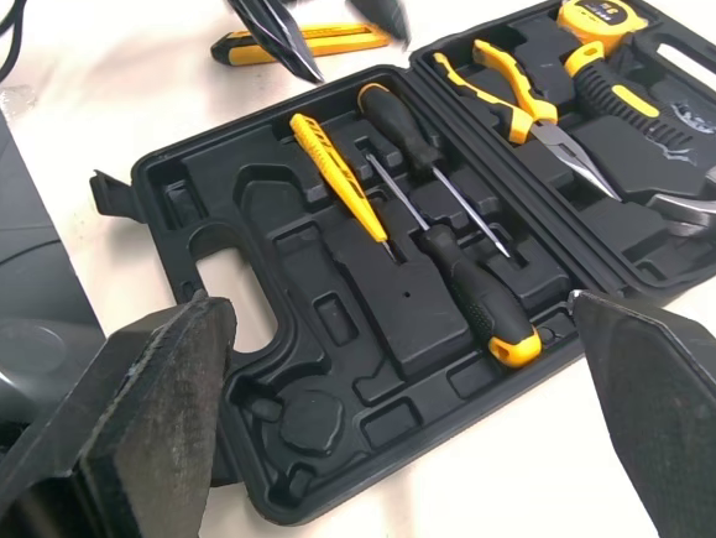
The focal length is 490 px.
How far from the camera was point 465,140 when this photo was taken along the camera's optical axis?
0.290 m

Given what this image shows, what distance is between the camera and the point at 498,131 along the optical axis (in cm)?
30.2

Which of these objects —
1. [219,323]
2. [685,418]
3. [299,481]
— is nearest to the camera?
[685,418]

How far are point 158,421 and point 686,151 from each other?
1.036 ft

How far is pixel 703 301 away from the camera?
25.4cm

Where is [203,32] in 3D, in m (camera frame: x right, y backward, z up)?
(-0.135, -0.421, 0.206)

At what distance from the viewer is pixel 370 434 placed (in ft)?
0.727

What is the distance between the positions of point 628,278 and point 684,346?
0.189m

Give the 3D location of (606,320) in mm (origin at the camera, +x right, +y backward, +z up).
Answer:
(45, -86, -9)

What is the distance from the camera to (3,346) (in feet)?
1.322

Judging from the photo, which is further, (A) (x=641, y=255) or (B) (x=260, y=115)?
(B) (x=260, y=115)

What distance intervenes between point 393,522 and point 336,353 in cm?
8.0

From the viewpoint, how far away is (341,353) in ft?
0.794

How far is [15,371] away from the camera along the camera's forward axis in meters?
0.390

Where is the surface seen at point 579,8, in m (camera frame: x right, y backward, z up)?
(0.163, -0.347, 0.192)

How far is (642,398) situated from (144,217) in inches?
10.26

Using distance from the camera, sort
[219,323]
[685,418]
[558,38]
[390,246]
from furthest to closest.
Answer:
[558,38] > [390,246] > [219,323] > [685,418]

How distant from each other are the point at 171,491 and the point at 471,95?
30.0cm

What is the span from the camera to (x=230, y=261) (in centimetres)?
28.3

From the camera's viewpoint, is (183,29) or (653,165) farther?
(183,29)

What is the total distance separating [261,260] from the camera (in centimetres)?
26.2

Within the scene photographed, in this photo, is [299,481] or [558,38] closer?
[299,481]

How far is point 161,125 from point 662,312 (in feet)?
1.189
